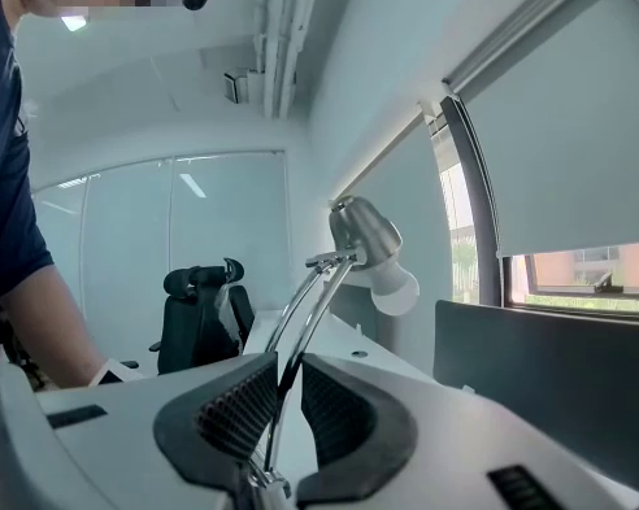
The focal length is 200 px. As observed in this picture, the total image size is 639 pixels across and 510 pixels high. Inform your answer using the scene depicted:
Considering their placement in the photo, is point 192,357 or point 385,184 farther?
point 385,184

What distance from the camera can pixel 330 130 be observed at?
1.362m

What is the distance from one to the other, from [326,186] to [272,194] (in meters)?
0.587

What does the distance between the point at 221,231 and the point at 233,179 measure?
21.13 inches

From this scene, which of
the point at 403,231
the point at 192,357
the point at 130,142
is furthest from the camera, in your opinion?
the point at 130,142

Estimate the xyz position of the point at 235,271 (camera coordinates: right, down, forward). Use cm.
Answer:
(-58.9, 11.8, 129.8)

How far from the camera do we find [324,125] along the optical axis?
59.30 inches

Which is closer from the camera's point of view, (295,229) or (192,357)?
(192,357)

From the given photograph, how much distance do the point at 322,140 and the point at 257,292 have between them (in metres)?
1.482

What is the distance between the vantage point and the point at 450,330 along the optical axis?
1.415 ft

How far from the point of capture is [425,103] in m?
0.687

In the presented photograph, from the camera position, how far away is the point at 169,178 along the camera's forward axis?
1.567 m

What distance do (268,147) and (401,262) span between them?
5.780 ft

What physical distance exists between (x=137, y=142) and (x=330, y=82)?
212.3 centimetres

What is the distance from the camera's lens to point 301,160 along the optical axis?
1959 millimetres

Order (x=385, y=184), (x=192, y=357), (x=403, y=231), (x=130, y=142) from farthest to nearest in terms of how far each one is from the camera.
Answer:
(x=130, y=142), (x=385, y=184), (x=403, y=231), (x=192, y=357)

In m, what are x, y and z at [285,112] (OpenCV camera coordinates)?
(-0.340, -1.566, 1.857)

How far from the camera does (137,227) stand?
4.731 feet

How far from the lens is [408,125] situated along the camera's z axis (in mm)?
798

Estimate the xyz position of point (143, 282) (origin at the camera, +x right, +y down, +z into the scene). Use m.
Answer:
(-1.663, 0.252, 1.425)

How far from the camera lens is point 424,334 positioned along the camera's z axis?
74.8cm

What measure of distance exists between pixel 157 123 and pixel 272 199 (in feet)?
5.481
